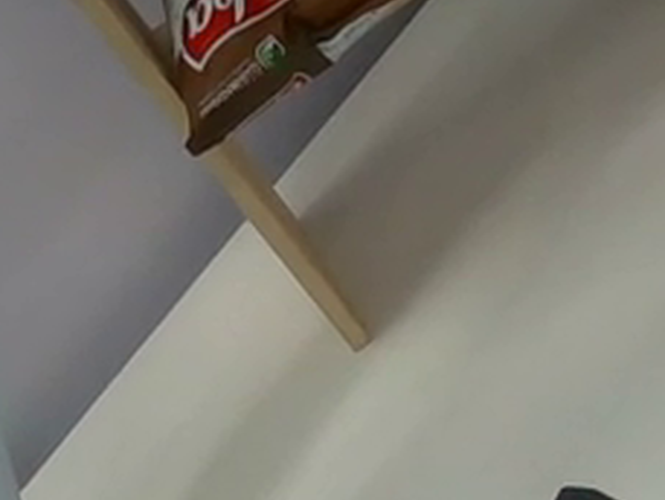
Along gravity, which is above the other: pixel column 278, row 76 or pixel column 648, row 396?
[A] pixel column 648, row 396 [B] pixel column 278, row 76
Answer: B
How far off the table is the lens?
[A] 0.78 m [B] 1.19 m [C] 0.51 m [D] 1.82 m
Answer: C
